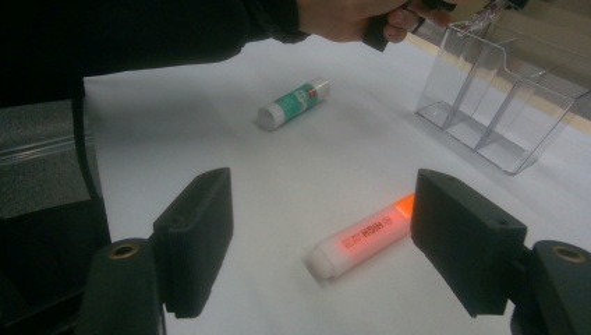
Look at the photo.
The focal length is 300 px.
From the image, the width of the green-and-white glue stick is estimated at 25 millimeters.
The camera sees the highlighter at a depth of 211 millimeters.
